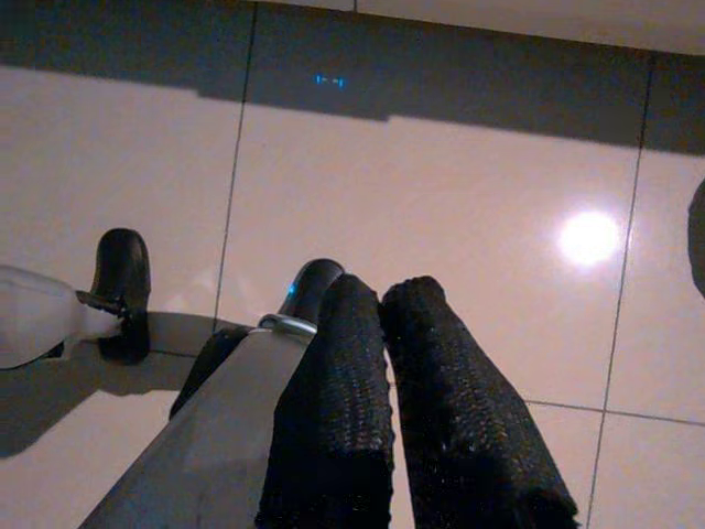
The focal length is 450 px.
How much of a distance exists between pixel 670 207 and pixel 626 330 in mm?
182

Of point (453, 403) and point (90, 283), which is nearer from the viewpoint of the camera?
point (453, 403)

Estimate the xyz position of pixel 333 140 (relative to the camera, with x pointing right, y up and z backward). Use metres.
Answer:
(-0.026, 0.165, -0.611)

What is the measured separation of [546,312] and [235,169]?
48.9 cm

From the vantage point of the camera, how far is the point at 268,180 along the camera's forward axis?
627mm

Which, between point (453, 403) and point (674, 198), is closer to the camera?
point (453, 403)

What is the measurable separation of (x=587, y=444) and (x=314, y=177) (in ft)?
1.797

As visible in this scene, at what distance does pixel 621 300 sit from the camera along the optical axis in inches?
24.67

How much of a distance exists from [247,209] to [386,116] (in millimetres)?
237

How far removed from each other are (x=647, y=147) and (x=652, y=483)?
0.478 meters

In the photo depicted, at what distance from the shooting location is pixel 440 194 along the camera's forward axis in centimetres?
61.6

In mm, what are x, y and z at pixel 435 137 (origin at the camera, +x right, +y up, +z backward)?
(117, 171, -616)

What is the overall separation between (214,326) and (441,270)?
332 millimetres

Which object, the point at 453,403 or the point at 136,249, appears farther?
the point at 136,249

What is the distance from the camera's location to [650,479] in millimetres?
629

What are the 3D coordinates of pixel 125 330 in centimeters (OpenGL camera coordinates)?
(-30.8, -9.5, -59.8)

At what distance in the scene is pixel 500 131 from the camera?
621mm

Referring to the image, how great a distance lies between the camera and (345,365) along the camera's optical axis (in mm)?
65

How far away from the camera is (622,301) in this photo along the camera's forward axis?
24.68 inches

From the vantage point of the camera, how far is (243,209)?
0.629m

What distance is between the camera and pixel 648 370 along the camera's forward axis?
2.055 feet
